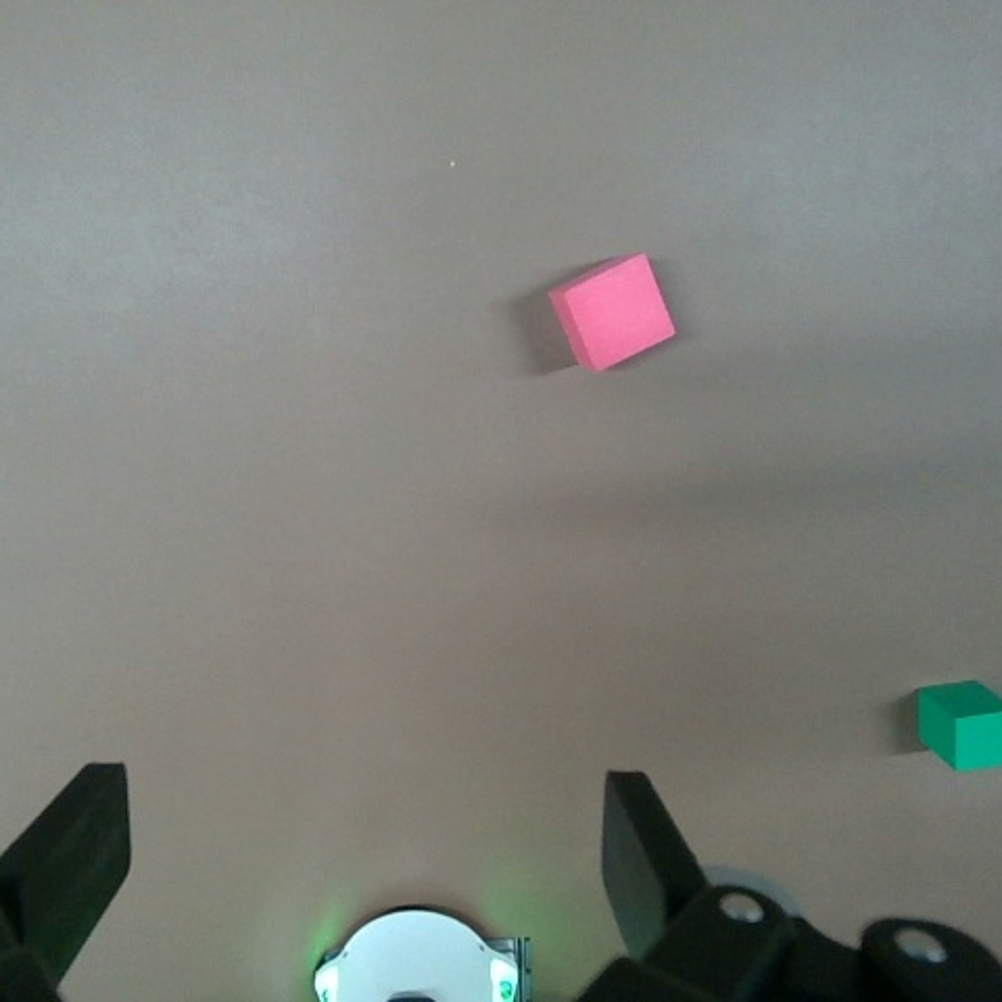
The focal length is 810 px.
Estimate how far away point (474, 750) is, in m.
0.693
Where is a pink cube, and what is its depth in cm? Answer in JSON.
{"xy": [612, 312], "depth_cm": 54.0}
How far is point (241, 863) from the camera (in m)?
0.723
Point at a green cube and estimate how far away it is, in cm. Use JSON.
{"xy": [965, 721], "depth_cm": 63.3}
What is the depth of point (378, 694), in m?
0.679
